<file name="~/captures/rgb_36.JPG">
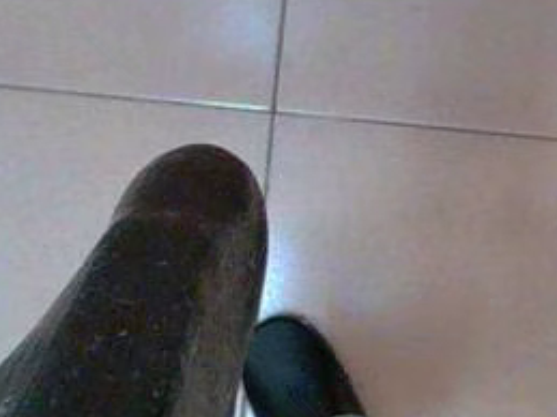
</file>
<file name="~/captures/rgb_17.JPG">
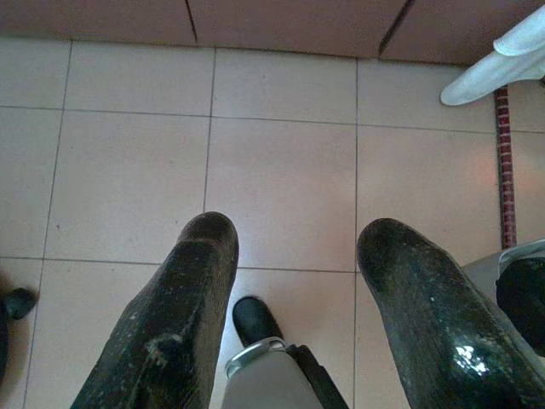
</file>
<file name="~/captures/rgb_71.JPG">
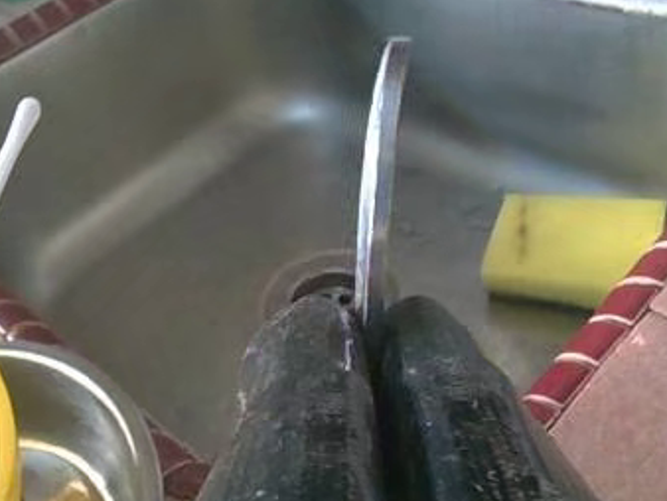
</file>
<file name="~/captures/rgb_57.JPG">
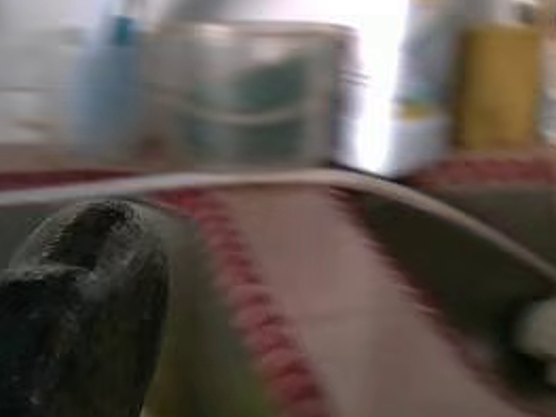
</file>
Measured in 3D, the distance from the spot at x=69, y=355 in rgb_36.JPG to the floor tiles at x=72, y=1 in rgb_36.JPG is 644 mm.
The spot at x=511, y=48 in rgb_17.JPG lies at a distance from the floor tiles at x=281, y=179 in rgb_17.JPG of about 429 mm.
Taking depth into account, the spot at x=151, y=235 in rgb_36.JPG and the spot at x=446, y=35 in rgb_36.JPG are 614 mm apart.
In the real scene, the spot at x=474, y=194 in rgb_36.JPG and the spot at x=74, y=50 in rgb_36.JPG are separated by 325 mm, point to point.
